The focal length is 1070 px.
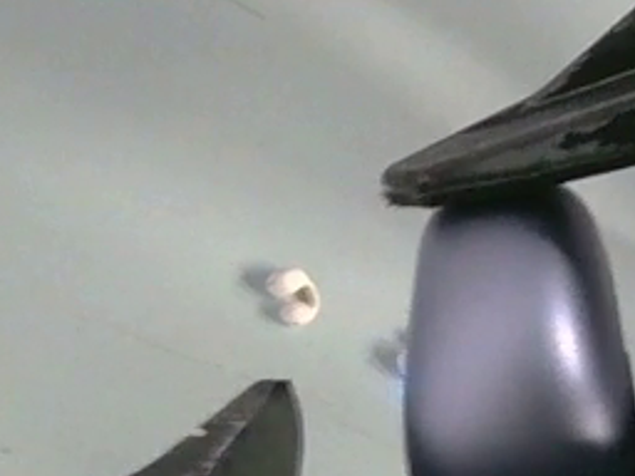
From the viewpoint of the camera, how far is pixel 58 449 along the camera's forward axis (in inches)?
17.47

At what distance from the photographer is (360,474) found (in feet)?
1.542

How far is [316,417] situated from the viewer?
1.571ft

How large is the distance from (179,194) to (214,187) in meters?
0.017

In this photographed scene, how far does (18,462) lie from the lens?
17.23 inches

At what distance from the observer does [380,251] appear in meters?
0.533

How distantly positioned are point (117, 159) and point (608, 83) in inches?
15.68

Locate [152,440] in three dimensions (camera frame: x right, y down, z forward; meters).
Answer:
(-0.066, 0.084, 0.456)

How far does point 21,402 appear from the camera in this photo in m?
0.451

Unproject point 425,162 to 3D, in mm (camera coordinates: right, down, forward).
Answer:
(15, -10, 143)

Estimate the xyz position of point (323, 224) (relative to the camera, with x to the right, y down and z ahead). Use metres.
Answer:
(0.005, -0.006, 0.534)

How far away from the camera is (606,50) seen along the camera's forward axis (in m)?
0.159

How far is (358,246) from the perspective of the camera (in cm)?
53.2

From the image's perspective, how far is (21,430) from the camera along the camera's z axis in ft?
1.457
